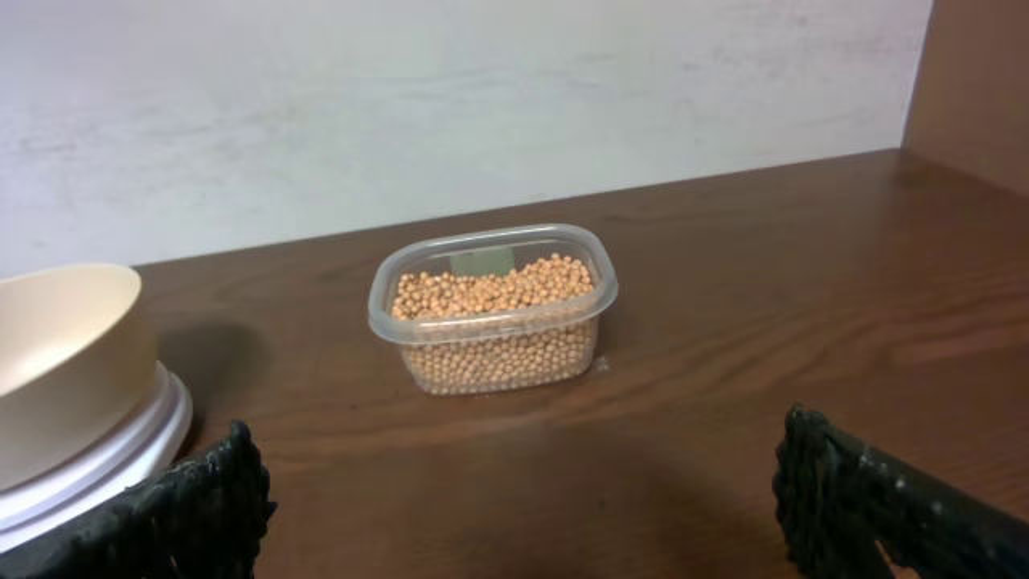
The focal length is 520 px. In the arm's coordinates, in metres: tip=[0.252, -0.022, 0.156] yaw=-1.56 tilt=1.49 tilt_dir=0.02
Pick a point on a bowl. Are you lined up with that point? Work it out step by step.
Bowl: pixel (90, 354)
Where the gripper would land if it went straight down: below the picture
Gap right in the picture: about -0.230 m
Gap up in the picture: about 0.152 m
Picture right, in the arm's axes = (cos(yaw), sin(yaw)) = (cos(-1.56), sin(-1.56)) = (0.011, -1.000)
Picture up, in the arm's axes = (-sin(yaw), cos(yaw)) = (1.000, 0.011)
Move = gap right * picture right + gap up * picture up = -0.230 * (0.011, -1.000) + 0.152 * (1.000, 0.011) = (0.149, 0.232) m
Target = tip + move = (0.252, -0.022) + (0.149, 0.232) = (0.401, 0.210) m
Distance to move = sqrt(0.149^2 + 0.232^2) = 0.276 m
Lined up (within 0.02 m)? 0.276 >= 0.02, so no
